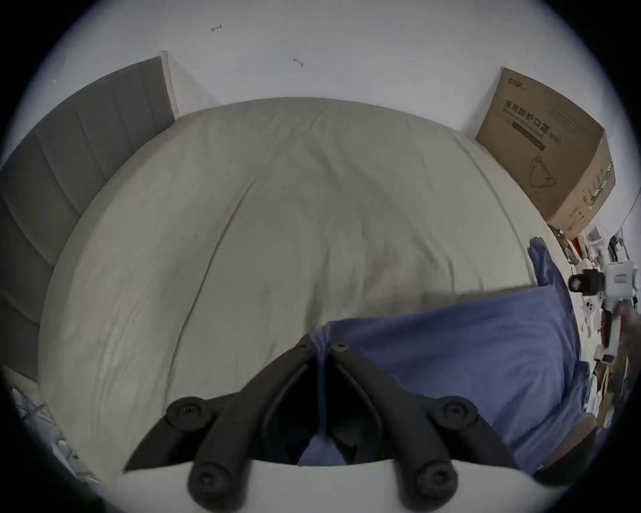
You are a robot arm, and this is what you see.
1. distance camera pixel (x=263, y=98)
approximately 59.6 centimeters
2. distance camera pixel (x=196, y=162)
approximately 29.1 centimeters
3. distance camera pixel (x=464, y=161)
approximately 39.7 centimeters
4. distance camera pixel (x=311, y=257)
approximately 18.9 centimeters
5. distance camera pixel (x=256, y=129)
approximately 37.3 centimeters
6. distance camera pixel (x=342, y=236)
approximately 20.5 centimeters
